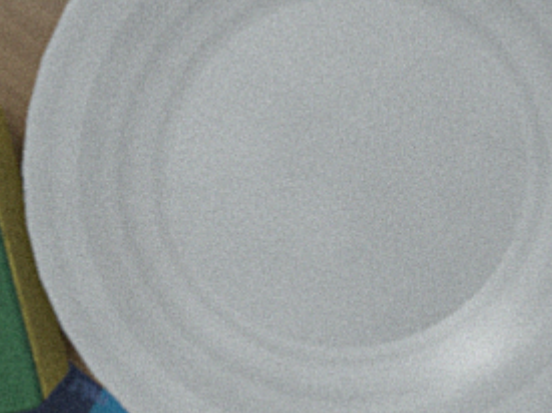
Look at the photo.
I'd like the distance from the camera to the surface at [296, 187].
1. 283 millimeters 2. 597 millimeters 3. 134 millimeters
1.
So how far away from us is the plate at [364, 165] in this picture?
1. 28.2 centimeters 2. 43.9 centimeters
1.
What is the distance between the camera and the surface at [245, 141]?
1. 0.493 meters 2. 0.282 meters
2.
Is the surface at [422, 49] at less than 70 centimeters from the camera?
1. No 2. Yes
2.
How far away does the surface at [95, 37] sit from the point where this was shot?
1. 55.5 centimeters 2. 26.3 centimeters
2.
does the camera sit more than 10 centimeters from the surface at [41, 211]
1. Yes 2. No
1.
